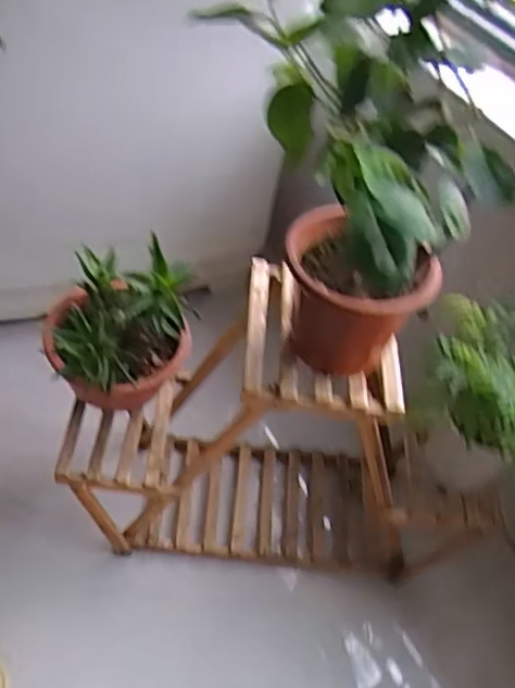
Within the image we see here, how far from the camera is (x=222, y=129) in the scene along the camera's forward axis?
3.910 feet

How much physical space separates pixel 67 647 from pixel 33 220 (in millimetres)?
812

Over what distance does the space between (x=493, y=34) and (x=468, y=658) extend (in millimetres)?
1136

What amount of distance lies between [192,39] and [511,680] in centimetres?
129.3

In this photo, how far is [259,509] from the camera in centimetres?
129.6

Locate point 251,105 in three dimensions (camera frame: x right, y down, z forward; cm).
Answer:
(-1.2, -40.2, 113.3)

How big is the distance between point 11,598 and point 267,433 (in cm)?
58.3

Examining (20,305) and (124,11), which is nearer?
(124,11)

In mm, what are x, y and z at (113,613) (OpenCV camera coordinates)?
(-262, 492, 1129)

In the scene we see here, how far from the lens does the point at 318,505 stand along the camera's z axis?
146.0 centimetres

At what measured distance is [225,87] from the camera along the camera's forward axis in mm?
1110

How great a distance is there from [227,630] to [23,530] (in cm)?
43.0

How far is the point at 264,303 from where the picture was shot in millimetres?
973

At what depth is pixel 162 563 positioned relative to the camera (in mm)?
1190

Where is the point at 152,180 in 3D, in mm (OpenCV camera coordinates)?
(-210, -320, 1298)

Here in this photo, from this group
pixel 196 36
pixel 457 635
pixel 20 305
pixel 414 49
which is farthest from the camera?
pixel 20 305

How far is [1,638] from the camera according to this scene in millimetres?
1081

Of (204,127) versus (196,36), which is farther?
(204,127)

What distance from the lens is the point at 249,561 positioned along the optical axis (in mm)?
1214

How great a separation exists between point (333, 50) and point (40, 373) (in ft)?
3.348

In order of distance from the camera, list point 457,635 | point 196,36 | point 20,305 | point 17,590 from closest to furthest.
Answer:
point 196,36 < point 17,590 < point 457,635 < point 20,305

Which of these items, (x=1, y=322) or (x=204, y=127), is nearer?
(x=204, y=127)

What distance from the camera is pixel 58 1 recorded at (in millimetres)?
1008
